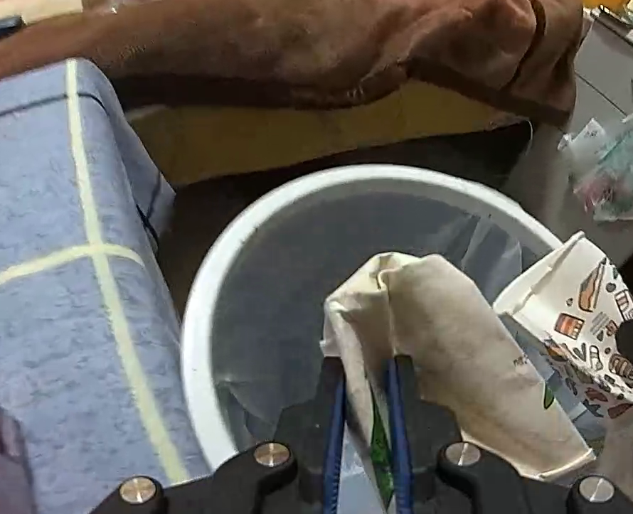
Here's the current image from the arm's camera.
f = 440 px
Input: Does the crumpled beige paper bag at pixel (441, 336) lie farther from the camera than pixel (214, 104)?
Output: No.
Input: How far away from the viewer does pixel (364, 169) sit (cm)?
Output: About 26.0 cm.
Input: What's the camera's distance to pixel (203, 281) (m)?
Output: About 0.194 m.
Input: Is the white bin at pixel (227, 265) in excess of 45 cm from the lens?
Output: No.
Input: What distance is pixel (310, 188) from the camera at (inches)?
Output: About 9.6 in.
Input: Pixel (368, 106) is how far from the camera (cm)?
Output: About 65.3 cm.
